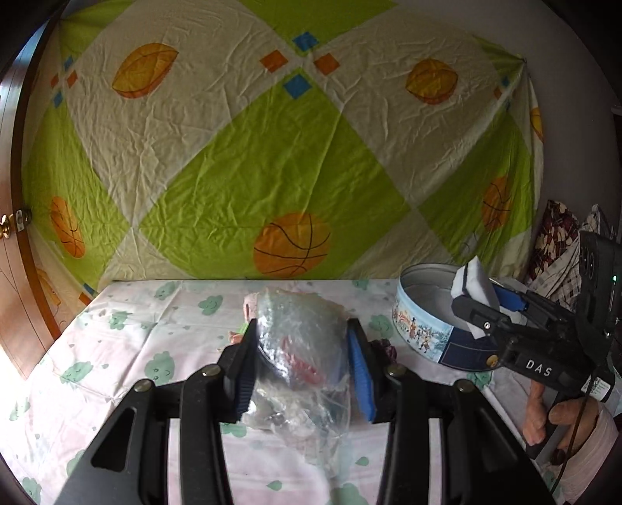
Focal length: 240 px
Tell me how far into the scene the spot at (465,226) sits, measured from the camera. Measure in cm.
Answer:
50cm
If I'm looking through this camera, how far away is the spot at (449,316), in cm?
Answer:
38cm
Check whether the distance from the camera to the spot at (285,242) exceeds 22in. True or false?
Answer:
False
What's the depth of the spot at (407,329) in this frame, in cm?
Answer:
33cm
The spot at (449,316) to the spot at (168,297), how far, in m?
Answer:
0.55m
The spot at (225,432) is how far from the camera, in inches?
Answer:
8in
